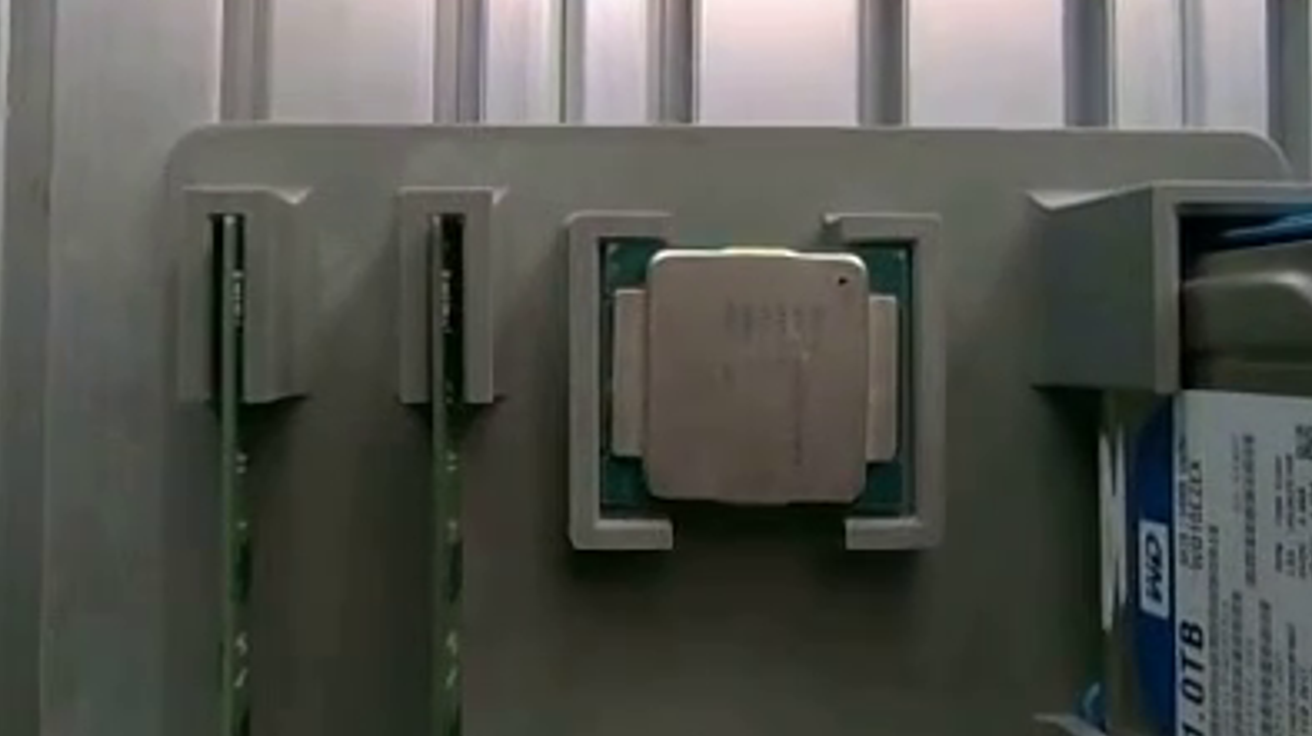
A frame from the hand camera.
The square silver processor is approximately 3.8 cm in width.
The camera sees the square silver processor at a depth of 22.3 cm.
